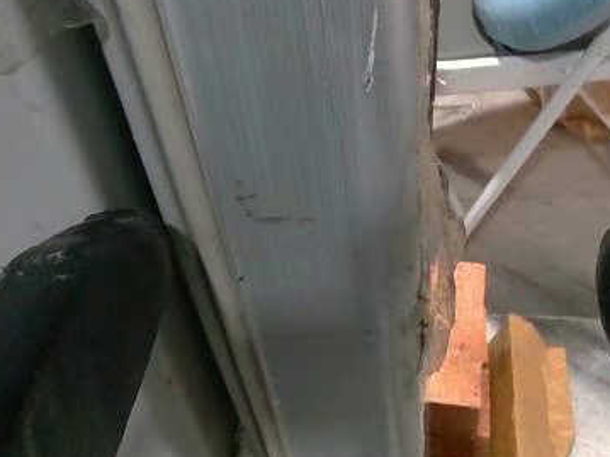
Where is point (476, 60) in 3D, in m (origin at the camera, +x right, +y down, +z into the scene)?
(0.201, -0.196, 0.793)

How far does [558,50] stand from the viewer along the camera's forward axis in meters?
0.786

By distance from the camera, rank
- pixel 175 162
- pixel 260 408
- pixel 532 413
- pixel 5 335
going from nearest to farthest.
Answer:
1. pixel 5 335
2. pixel 175 162
3. pixel 260 408
4. pixel 532 413

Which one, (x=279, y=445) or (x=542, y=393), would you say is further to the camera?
(x=542, y=393)

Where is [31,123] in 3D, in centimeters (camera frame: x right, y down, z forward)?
(-3.5, -1.3, 8.9)

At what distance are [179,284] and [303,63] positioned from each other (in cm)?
4.3

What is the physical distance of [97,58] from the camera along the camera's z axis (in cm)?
8.7

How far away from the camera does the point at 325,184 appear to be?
0.296 feet

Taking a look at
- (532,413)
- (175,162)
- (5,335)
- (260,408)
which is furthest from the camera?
(532,413)

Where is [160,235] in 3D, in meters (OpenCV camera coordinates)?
(-0.020, 0.001, 0.099)

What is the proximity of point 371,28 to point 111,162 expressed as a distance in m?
0.042

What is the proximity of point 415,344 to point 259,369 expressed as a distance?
1.17 inches

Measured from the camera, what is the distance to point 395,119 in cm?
8.8

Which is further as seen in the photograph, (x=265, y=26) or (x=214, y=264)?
(x=214, y=264)

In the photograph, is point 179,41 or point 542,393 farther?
point 542,393

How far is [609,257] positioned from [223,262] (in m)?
0.057

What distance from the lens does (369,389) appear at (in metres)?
0.132

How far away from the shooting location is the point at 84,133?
3.66 inches

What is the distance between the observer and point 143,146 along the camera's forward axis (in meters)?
0.091

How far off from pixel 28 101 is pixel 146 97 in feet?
0.052

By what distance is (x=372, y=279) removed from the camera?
0.105 meters

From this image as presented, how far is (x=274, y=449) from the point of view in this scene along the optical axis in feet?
0.445
